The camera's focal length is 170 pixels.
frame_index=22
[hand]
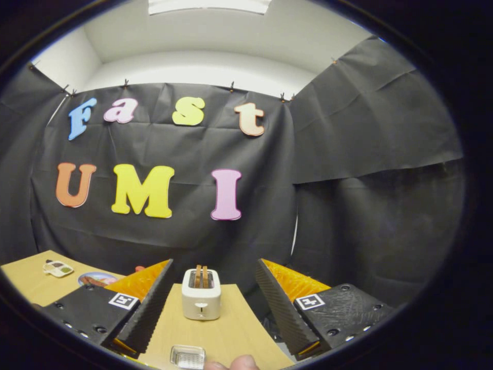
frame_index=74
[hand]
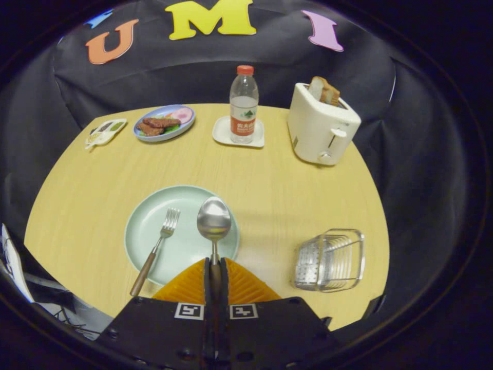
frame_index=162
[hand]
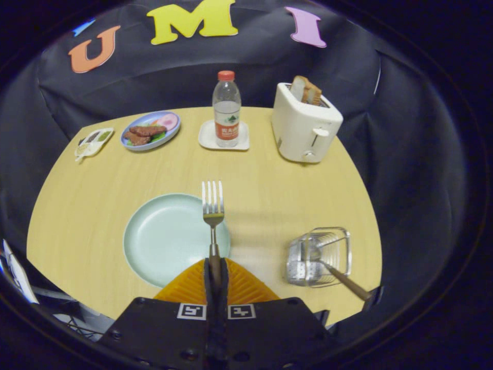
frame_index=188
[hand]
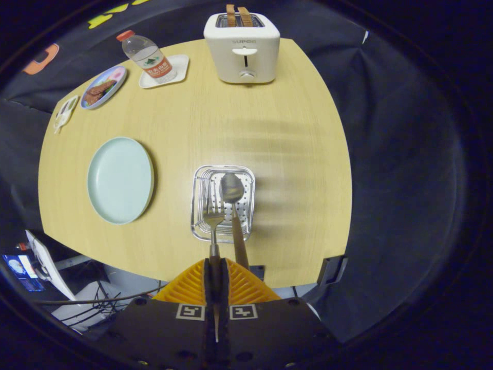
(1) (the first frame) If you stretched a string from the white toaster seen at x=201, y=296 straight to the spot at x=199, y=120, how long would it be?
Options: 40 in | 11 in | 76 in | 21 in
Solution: 40 in
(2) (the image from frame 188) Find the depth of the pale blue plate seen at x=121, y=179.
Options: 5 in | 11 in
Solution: 11 in
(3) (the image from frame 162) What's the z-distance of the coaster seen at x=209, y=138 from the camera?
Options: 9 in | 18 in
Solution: 18 in
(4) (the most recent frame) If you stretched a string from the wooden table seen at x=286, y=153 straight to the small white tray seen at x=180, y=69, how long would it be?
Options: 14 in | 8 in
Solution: 14 in
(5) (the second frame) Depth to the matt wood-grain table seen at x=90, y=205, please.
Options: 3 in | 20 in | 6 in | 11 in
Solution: 11 in
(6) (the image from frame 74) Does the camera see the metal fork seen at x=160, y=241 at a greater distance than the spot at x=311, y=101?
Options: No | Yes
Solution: No
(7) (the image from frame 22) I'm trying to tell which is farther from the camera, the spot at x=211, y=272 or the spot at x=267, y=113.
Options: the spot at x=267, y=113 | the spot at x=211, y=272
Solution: the spot at x=267, y=113
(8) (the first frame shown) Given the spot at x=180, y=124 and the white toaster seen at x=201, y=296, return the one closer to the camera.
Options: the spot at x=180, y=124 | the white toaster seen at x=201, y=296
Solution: the white toaster seen at x=201, y=296
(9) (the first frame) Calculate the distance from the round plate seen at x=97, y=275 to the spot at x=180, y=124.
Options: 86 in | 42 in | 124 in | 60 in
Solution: 42 in
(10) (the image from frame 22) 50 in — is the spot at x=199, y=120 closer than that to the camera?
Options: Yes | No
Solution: Yes
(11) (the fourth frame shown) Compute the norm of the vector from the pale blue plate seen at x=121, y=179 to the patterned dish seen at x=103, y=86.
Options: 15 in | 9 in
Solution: 15 in
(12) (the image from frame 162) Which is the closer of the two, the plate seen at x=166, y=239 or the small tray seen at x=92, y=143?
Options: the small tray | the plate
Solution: the plate
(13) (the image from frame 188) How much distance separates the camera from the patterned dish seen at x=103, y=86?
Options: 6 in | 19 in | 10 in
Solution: 10 in
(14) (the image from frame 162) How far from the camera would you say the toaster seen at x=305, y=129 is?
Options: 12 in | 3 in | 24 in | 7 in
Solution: 12 in
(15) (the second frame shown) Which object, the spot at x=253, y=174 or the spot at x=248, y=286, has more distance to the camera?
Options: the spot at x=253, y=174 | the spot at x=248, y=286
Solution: the spot at x=253, y=174
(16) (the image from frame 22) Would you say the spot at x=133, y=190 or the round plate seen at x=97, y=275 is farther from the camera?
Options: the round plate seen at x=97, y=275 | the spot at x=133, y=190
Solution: the spot at x=133, y=190
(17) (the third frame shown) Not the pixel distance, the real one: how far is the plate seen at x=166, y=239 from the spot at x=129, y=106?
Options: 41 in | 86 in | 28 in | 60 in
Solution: 28 in
